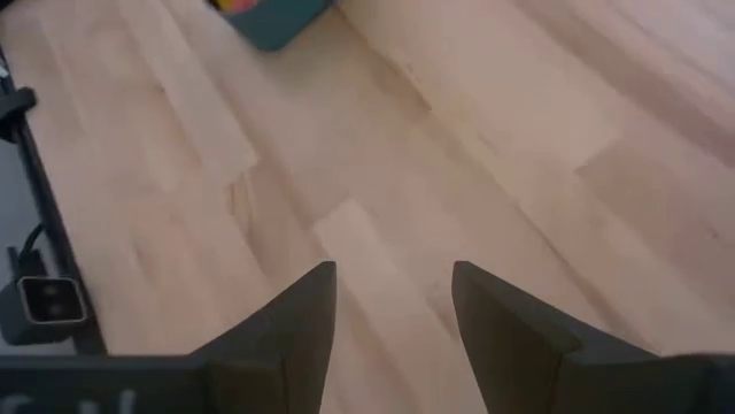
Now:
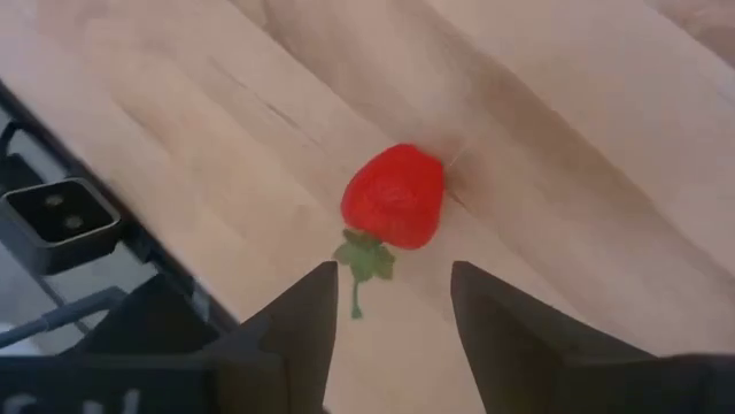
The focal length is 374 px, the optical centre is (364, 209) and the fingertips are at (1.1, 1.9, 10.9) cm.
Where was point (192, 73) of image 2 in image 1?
[190, 240]
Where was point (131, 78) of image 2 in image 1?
[149, 229]
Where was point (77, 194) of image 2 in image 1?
[67, 291]
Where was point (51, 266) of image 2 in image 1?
[22, 338]
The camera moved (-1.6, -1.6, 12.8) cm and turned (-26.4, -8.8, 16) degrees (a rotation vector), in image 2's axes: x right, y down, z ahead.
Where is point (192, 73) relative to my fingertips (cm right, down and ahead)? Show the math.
Same point in image 1: (190, 240)
Lens distortion: small
With the camera's turn undone = (190, 240) rotated by (26.4, 8.8, -16) degrees = (241, 106)
Shift in x = 241 - 192 = 49 px
Pixels from centre = 241 - 364 = -123 px
Depth = (focal length × move right - pixels from centre × move ahead) / shift = (374 × (-1.6) - (-123) × 12.8) / 49 = (-598.4 - (-1574.4)) / 49 = 976 / 49 = 19.9 cm
Right of the camera = (x - centre x) × depth / focal length = (192 - 364) × 19.9 / 374 = -9.2 cm
Down from the camera = (y - centre y) × depth / focal length = (73 - 209) × 19.9 / 374 = -7.2 cm
From the fingertips = (right, down, depth) - fingertips = (-9.2, -7.2, 19.9) - (1.1, 1.9, 10.9) = (-10.3, -9.1, 9.0) cm
Would closing now pinch that exact spot? no
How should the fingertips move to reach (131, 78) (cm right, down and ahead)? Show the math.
Same point in image 1: (149, 229)
Lens distortion: small
With the camera's turn undone = (149, 229) rotated by (26.4, 8.8, -16) degrees = (201, 107)
Shift in x = 201 - 131 = 70 px
Pixels from centre = 201 - 364 = -163 px
Depth = (focal length × move right - pixels from centre × move ahead) / shift = (374 × (-1.6) - (-163) × 12.8) / 70 = (-598.4 - (-2086.4)) / 70 = 1488 / 70 = 21.3 cm
Right of the camera ≈ -13.4 cm
Down from the camera ≈ -7.6 cm
From the fingertips = (right, down, depth) - fingertips = (-13.4, -7.6, 21.3) - (1.1, 1.9, 10.9) = (-14.5, -9.5, 10.4) cm
Would closing now pinch that exact spot? no
